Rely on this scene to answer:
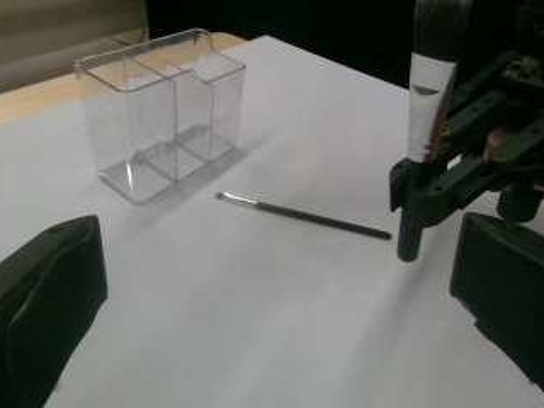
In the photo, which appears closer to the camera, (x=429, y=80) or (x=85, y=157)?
(x=429, y=80)

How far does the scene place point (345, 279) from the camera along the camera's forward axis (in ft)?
0.898

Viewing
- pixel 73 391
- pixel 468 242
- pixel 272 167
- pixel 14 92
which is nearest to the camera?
pixel 468 242

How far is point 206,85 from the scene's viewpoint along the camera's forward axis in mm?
282

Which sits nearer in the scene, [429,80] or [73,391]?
[429,80]

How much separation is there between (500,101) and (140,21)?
1708 millimetres

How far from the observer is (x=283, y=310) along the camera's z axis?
24.6cm

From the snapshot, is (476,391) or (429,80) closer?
(429,80)

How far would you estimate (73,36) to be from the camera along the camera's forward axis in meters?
1.386

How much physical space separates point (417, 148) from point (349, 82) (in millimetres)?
391

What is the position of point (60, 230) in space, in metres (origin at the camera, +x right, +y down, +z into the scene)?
(-0.046, 0.006, 0.076)

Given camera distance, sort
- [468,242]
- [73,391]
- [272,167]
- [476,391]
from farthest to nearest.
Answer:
[272,167] → [476,391] → [73,391] → [468,242]

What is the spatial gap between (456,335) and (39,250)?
0.263m

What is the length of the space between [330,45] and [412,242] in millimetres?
808

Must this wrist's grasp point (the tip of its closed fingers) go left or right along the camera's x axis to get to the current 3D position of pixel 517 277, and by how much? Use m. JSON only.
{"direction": "right", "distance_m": 0.048}

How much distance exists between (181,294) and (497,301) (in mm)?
196

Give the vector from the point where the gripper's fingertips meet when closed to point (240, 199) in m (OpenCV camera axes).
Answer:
(-0.028, -0.011, 0.200)

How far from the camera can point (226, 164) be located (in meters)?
0.351

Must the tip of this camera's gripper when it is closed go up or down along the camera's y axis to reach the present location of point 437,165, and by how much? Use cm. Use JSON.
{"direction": "up", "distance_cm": 2.7}

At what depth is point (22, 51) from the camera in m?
1.269

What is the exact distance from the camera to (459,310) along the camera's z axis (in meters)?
0.270

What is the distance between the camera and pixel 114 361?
202mm

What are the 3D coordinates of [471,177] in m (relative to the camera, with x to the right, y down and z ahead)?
(0.092, -0.012, 0.179)

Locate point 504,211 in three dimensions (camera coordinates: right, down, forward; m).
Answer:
(0.162, 0.005, 0.272)

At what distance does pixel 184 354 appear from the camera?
212mm

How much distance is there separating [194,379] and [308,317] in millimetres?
83

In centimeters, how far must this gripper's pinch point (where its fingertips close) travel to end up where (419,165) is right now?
9.0
